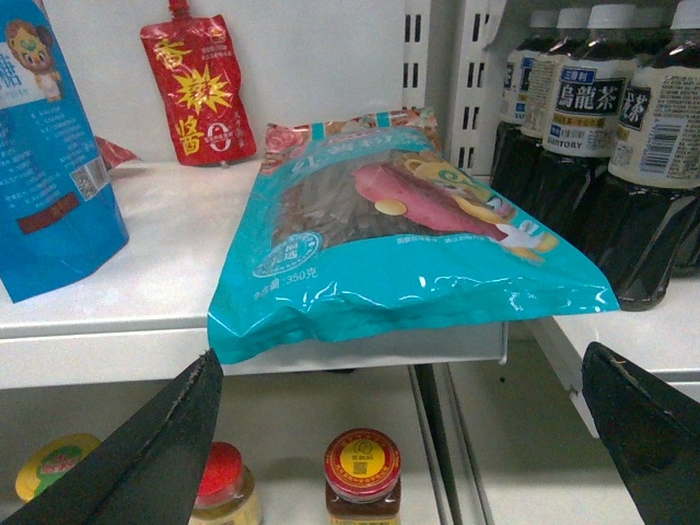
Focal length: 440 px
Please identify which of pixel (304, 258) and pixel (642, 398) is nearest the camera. I'd say pixel (642, 398).
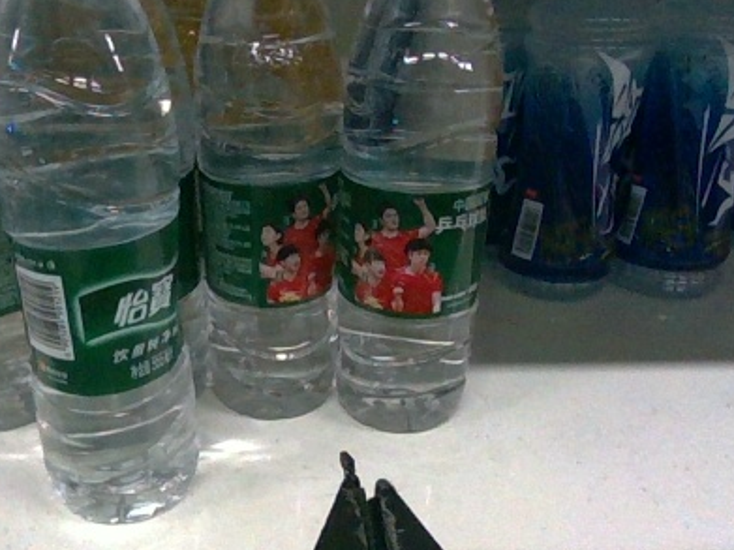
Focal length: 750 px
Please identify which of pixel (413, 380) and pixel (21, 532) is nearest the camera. I'd say pixel (21, 532).
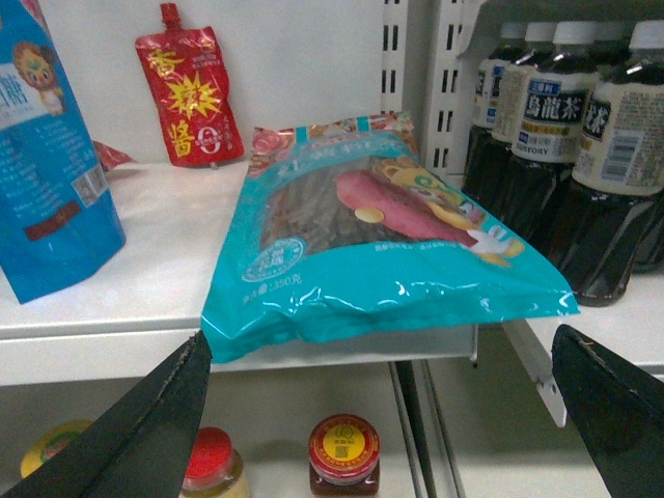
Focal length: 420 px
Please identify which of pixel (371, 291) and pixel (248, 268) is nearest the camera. I'd say pixel (371, 291).
